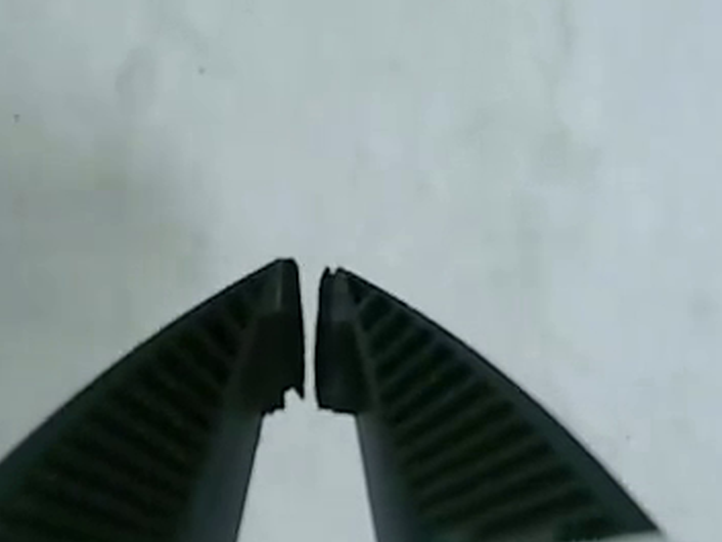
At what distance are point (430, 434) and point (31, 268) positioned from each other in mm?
91

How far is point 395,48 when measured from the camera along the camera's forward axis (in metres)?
0.166

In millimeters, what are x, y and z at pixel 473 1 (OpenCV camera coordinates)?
(21, -50, 167)

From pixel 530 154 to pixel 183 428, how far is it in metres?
0.092

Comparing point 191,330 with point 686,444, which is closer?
point 191,330

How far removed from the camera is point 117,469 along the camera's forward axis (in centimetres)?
9.5

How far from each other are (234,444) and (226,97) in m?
0.078

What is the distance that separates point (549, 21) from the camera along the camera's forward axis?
16.8 centimetres

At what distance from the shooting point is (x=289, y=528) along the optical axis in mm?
168

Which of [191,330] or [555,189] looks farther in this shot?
[555,189]

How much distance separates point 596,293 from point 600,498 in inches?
3.31

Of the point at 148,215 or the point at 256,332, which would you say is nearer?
the point at 256,332

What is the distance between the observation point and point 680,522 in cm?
17.4

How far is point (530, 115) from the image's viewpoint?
16.9 centimetres

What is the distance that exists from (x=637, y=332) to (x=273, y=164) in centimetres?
7.4

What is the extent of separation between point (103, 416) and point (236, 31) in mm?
85

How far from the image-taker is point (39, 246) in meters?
0.162

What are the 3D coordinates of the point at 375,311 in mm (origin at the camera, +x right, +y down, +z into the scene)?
(2, 5, 123)

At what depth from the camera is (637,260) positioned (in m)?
0.171

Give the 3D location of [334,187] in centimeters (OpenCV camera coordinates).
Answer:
(-0.5, -1.5, 16.6)

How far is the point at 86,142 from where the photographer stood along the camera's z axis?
16.2 cm
